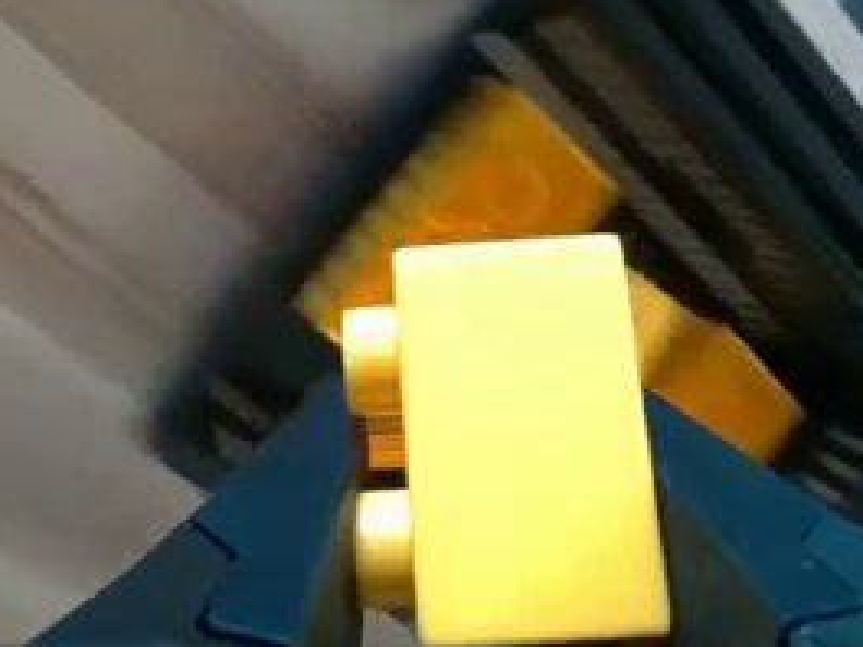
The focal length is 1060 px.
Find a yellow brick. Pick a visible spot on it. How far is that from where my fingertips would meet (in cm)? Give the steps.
Where the fingertips would meet: pixel (476, 430), depth ≈ 10.9 cm
Yellow brick: pixel (527, 393), depth ≈ 8.7 cm
Ahead = object depth − fingertip depth = 8.7 − 10.9 = -2.2 cm
Right of the fingertips ≈ 0.2 cm
Down from the fingertips ≈ -0.7 cm
Straight-line distance = √(ahead² + right² + down²) = √((-2.2)² + 0.2² + (-0.7)²) = 2.3 cm
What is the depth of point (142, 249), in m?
0.222
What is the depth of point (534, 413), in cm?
8.7
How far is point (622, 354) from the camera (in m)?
0.088
